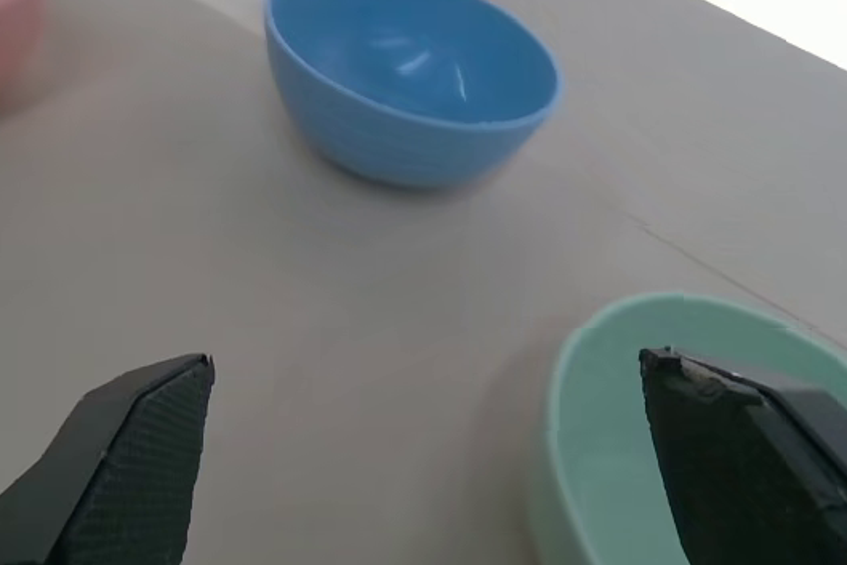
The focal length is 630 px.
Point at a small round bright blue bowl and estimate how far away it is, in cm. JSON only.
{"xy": [413, 82], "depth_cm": 31.9}
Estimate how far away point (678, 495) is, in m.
0.089
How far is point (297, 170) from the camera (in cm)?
29.1
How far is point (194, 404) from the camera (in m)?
0.093
